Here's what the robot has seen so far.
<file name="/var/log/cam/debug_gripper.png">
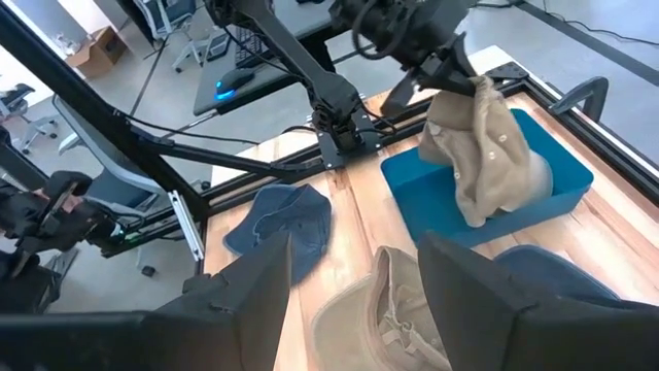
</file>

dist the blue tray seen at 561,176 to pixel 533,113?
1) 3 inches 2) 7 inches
2
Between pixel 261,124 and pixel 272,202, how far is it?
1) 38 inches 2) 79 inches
2
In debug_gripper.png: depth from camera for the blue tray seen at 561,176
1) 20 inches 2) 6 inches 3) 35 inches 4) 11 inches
1
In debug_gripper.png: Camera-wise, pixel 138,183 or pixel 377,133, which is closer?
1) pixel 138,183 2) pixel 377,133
2
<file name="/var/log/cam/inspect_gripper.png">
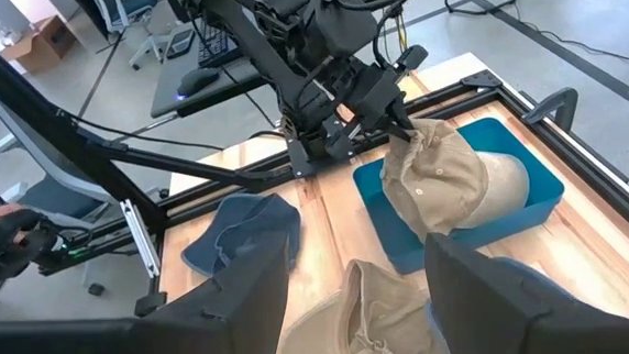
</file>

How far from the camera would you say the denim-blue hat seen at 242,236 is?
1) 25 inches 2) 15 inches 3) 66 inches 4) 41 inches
1
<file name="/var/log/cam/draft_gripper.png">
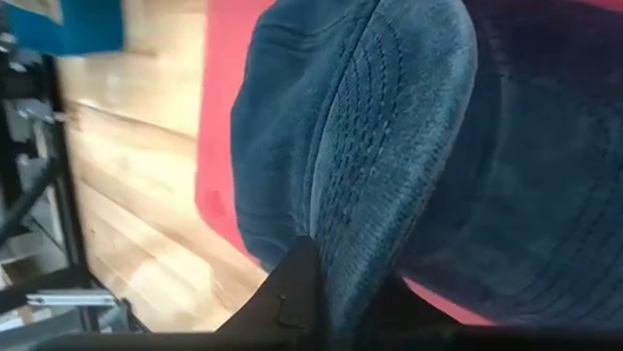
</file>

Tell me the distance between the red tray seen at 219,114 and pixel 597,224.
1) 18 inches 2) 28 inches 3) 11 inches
3
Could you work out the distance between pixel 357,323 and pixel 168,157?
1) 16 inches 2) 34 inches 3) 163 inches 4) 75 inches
1
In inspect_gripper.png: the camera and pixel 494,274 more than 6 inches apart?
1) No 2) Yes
1
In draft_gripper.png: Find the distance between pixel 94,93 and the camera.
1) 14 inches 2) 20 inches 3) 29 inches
2
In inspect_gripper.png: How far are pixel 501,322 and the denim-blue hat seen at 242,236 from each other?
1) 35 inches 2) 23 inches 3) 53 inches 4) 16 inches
2
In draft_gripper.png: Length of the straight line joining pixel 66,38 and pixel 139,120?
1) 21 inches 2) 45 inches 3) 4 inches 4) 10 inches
3
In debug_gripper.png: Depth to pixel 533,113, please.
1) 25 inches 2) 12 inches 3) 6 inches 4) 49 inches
1
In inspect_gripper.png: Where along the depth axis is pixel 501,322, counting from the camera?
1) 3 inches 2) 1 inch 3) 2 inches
1
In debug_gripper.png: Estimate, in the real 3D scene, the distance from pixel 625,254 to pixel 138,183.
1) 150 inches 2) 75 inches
2
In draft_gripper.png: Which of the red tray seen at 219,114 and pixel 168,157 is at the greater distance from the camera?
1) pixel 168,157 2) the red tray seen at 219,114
1
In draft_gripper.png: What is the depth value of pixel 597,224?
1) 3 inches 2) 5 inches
2
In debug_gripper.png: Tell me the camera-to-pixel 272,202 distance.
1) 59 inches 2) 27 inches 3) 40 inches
2
